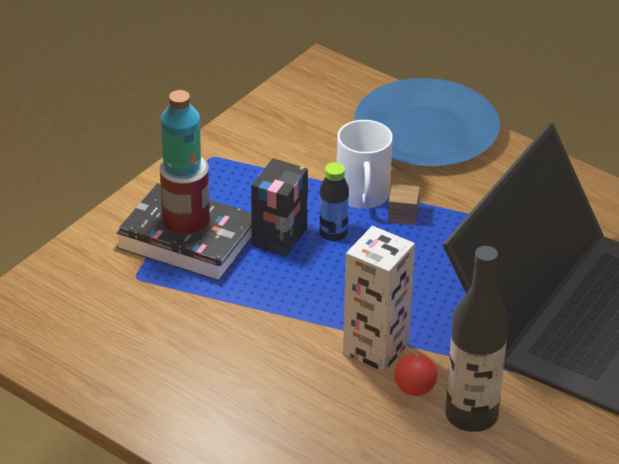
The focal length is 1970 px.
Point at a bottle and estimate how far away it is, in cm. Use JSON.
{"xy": [477, 349], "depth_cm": 267.3}
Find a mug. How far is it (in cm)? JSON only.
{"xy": [366, 162], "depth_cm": 308.7}
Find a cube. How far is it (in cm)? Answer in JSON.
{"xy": [403, 204], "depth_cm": 309.6}
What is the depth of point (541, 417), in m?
2.800
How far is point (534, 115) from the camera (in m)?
4.498
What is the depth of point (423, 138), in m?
3.288
